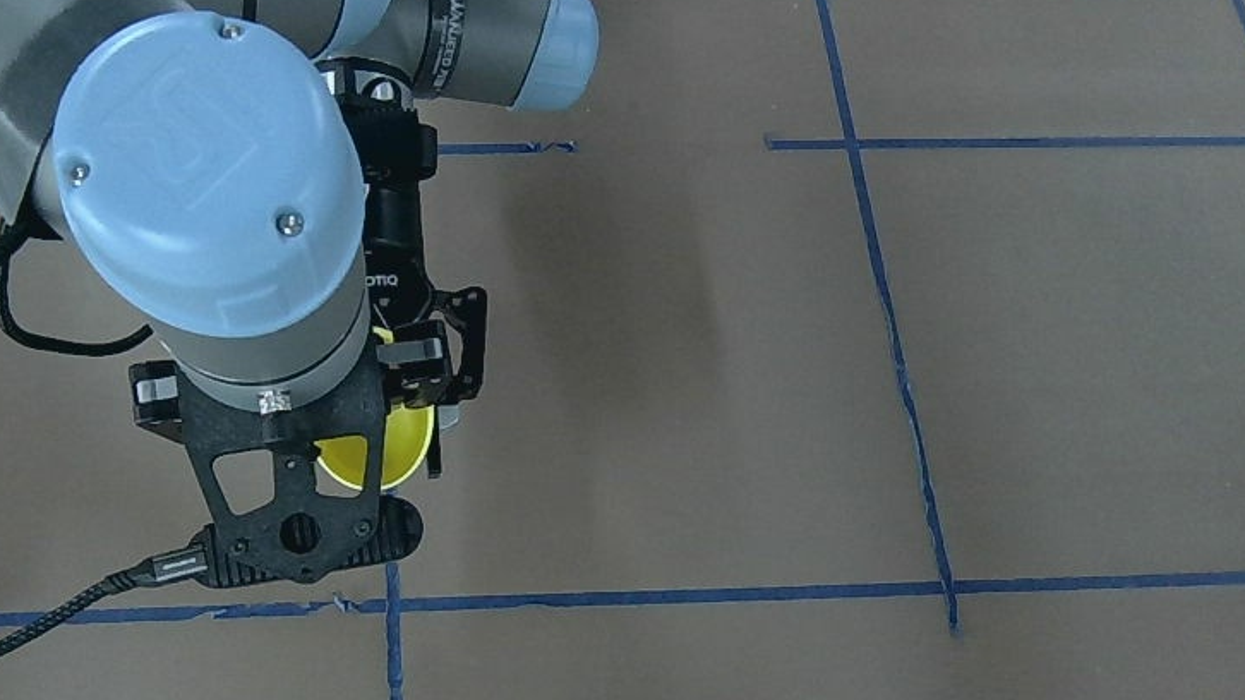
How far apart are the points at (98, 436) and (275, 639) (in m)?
0.209
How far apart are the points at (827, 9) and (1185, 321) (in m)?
0.410
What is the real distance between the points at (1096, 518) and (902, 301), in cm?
22.3
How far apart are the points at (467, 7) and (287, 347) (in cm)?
40.3
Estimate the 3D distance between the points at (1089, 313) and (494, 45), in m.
0.570
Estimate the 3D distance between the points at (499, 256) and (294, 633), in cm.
35.0
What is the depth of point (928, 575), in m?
0.862
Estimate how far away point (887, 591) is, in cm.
85.5
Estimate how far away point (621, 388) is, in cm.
91.6
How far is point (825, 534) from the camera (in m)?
0.874
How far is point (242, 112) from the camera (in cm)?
29.6
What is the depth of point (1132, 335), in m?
0.958
